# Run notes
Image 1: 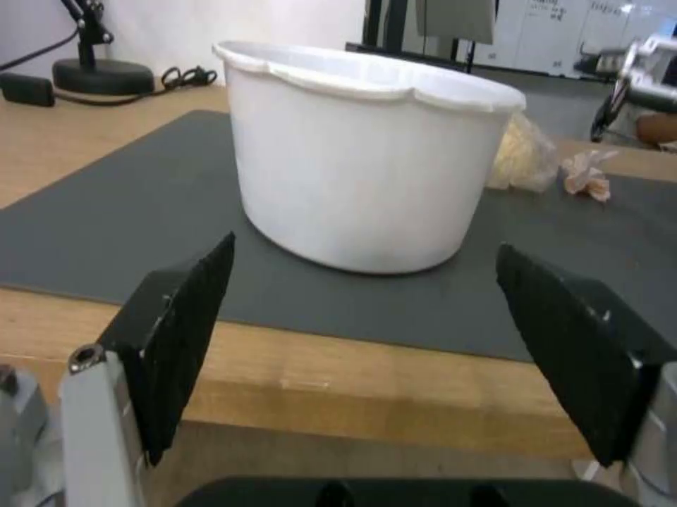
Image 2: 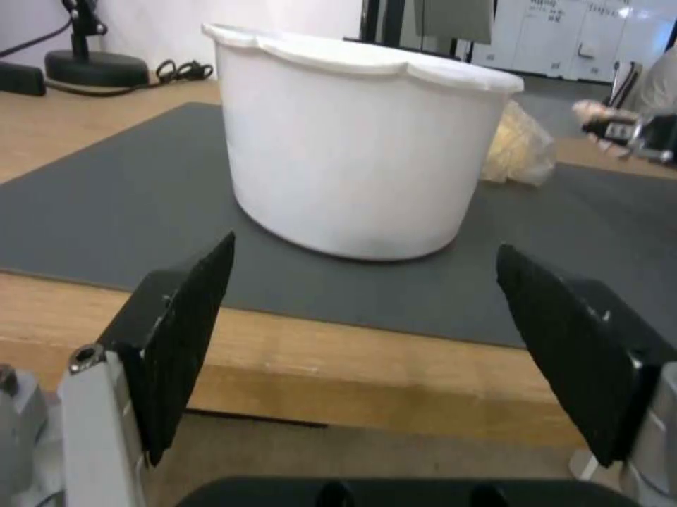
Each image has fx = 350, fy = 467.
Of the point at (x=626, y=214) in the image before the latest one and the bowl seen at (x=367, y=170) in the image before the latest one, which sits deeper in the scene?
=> the point at (x=626, y=214) in the image before the latest one
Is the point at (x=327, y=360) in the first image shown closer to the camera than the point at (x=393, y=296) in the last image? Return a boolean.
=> true
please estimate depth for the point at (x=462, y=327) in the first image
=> 7.8 in
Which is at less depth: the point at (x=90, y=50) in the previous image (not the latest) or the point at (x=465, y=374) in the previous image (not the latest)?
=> the point at (x=465, y=374) in the previous image (not the latest)
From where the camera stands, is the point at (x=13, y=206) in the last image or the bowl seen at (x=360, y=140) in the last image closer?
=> the bowl seen at (x=360, y=140) in the last image
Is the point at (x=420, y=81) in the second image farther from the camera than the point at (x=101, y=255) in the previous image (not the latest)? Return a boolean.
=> false
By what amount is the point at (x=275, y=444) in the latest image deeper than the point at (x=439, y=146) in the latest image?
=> 34.5 in
